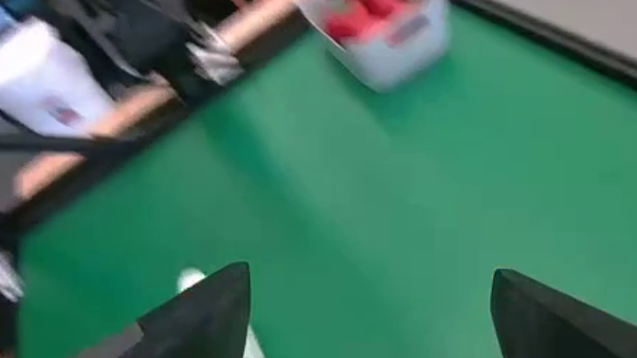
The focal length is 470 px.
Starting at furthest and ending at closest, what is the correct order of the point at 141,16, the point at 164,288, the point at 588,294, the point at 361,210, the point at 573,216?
1. the point at 141,16
2. the point at 164,288
3. the point at 361,210
4. the point at 573,216
5. the point at 588,294

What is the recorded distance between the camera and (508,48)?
55.6cm

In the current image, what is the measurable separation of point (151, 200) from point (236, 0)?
5.433 feet

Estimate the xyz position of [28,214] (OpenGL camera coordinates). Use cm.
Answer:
(-45.4, -5.7, -73.7)

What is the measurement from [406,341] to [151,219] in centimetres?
39.2

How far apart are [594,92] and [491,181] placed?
14.4cm

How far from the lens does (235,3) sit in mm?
2112

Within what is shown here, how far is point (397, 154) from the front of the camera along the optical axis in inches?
20.60

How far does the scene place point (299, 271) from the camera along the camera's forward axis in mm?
480

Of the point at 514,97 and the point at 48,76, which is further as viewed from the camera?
the point at 48,76

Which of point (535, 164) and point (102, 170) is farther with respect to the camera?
point (102, 170)

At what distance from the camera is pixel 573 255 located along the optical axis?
14.84 inches

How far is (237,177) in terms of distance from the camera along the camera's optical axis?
610 millimetres

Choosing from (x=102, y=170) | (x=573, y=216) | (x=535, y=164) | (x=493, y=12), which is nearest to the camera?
(x=573, y=216)

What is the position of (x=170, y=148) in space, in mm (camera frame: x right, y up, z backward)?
(-223, 45, -715)

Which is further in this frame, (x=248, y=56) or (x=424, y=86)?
(x=248, y=56)

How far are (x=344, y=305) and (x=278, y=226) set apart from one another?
0.442ft

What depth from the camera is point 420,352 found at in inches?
14.90

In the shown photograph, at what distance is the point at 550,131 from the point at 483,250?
0.485ft

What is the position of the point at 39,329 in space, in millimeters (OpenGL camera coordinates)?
(-350, -190, -584)

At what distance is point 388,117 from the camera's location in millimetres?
565

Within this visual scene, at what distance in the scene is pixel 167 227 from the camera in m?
0.605

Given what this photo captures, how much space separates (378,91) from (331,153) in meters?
0.107
